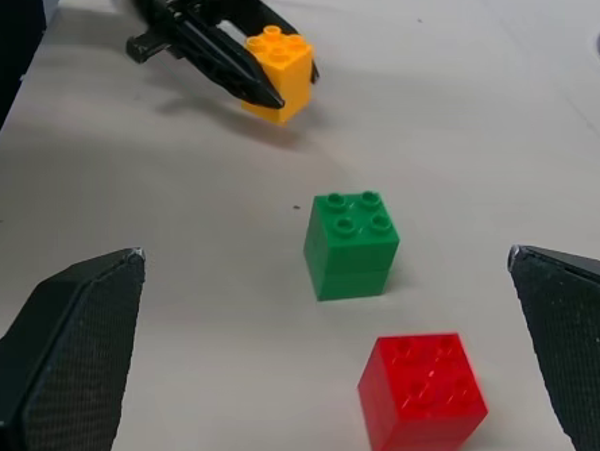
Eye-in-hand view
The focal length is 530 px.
Operator: How much farther into the scene does the point at (289, 88) lie than the point at (53, 385) in m? Round it.
Robot: Around 0.22 m, I think.
Operator: Measure the point at (583, 154) to the red cube @ (422, 396), straight line. Give it in m. Round it.
Robot: Looks like 0.24 m.
Operator: Camera-to-red cube @ (422, 396) range in m? Round it.
Robot: 0.18 m.
Operator: If you stretched a string from the point at (53, 385) straight to the point at (289, 88), how long would it be in m? Round it.
Robot: Roughly 0.24 m in a straight line.
Operator: Could you figure out which of the point at (33, 381) and the point at (233, 399) is farther away?
Robot: The more distant is the point at (233, 399).
Operator: For this image, is the point at (415, 300) less than 0.1 m away from the camera?
Robot: No
Operator: 0.22 m: is the point at (320, 146) farther than that from the camera?
Robot: Yes
